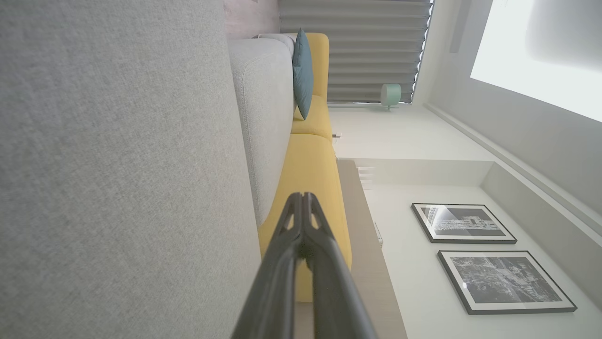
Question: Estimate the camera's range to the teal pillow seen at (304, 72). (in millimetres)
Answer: About 1635 millimetres from the camera.

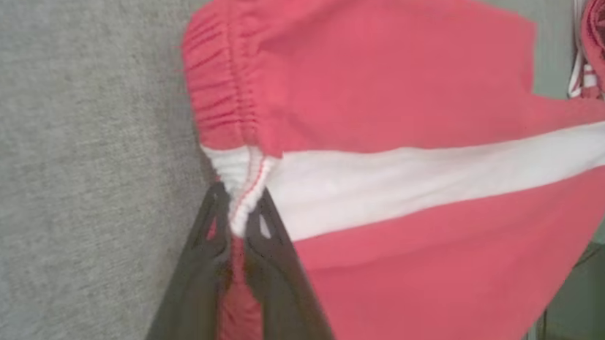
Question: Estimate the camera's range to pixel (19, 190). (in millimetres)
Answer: About 84 millimetres from the camera.

